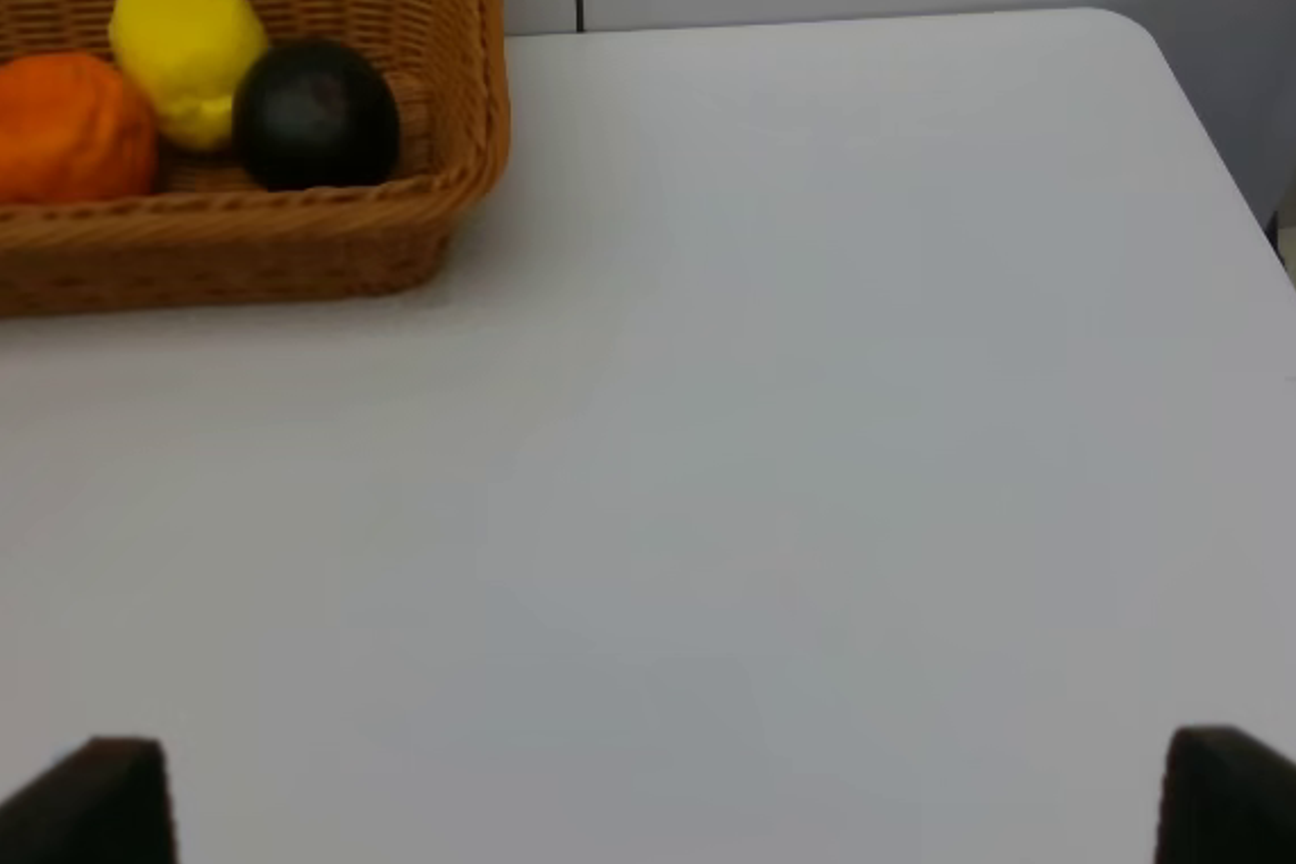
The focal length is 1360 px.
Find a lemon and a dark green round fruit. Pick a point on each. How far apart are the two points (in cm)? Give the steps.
Lemon: pixel (189, 51), depth ≈ 52.9 cm
Dark green round fruit: pixel (316, 112), depth ≈ 51.1 cm
Gap in the image plane ≈ 5.9 cm
Depth gap = 52.9 - 51.1 = 1.8 cm
Distance = √(gap in the image plane² + depth gap²) = √(5.9² + 1.8²) = 6.2 cm
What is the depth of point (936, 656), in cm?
42.2
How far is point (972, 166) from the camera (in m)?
0.59
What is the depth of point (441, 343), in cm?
51.6
